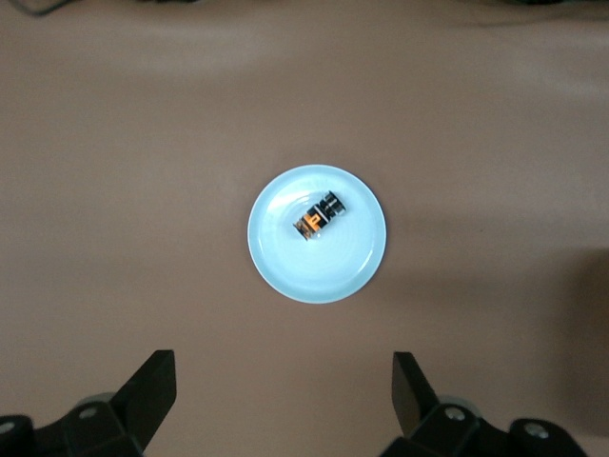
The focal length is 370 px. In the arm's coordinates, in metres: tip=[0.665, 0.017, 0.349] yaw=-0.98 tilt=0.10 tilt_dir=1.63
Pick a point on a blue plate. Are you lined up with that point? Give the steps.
Blue plate: at (324, 268)
Spot straight below the gripper: (322, 268)
Error right in the picture ≈ 0.003 m
Error up in the picture ≈ -0.001 m
Picture right, in the arm's axes = (cos(yaw), sin(yaw)) = (cos(-0.98), sin(-0.98)) = (0.557, -0.830)
Picture up, in the arm's axes = (-sin(yaw), cos(yaw)) = (0.830, 0.557)
Move = error right · picture right + error up · picture up = 0.003 · (0.557, -0.830) + (-0.001) · (0.830, 0.557) = (0.001, -0.003) m
New position = tip + move = (0.665, 0.017) + (0.001, -0.003) = (0.666, 0.014) m
Distance to move = √(0.001² + (-0.003)²) = 0.003 m
Lined up (within 0.02 m)? 0.003 < 0.02, so yes
